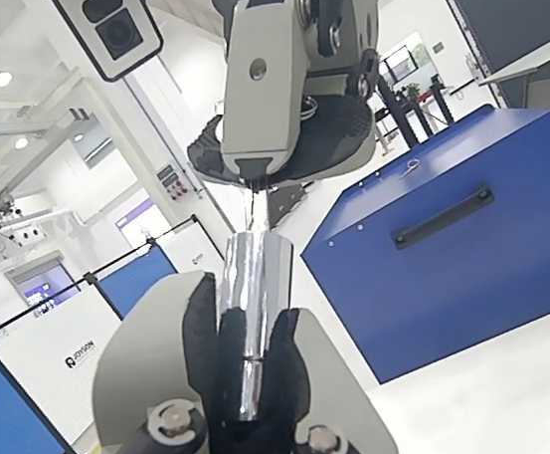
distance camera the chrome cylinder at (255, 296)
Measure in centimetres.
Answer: 12.2 centimetres.
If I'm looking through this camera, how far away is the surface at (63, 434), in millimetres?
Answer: 3400 millimetres.
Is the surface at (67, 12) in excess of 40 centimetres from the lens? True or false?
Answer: False.
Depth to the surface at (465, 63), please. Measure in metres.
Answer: 5.333 metres.
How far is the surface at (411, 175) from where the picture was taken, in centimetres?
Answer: 92.0 centimetres.
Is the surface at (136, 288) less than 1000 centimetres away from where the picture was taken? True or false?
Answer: True.
